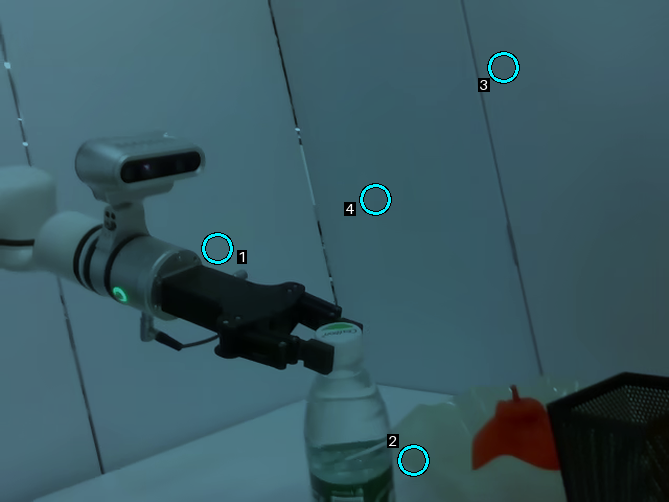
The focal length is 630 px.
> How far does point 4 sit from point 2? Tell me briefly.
About 46 centimetres apart.
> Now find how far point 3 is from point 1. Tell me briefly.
I'd say 51 centimetres.
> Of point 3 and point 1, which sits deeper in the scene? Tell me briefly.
Point 1 lies farther out.
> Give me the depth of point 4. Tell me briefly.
About 93 centimetres from the camera.
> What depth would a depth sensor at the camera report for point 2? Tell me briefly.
Maybe 55 centimetres.
